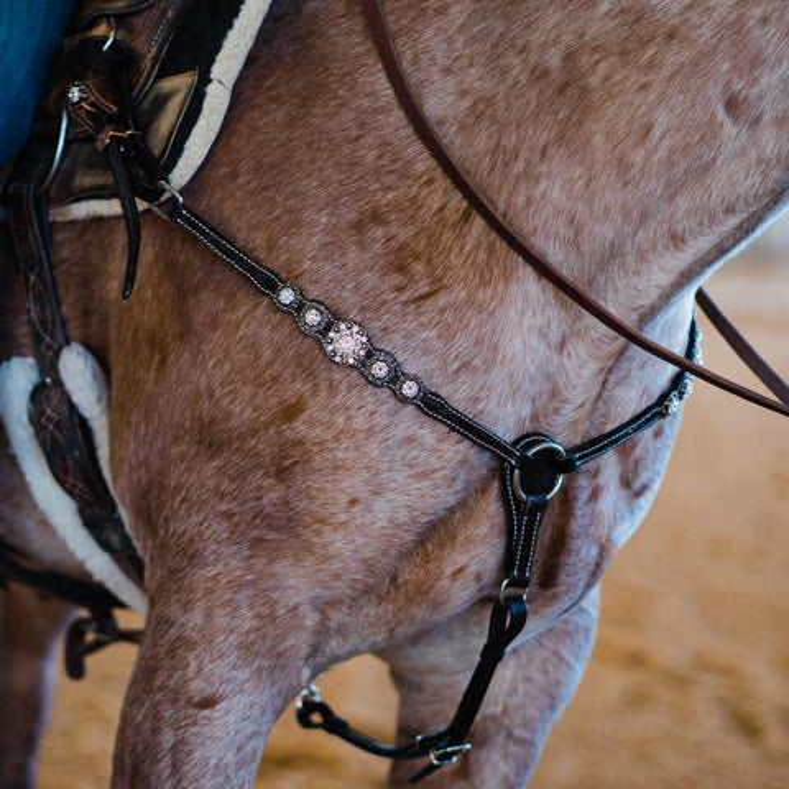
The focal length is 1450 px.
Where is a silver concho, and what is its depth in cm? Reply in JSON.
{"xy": [347, 344], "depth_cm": 127.6}
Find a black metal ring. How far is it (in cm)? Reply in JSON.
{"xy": [531, 454], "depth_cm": 130.0}
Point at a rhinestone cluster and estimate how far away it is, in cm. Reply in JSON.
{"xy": [347, 344], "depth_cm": 127.6}
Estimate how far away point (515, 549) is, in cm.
133.7
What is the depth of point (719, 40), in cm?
122.9
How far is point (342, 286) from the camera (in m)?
1.29
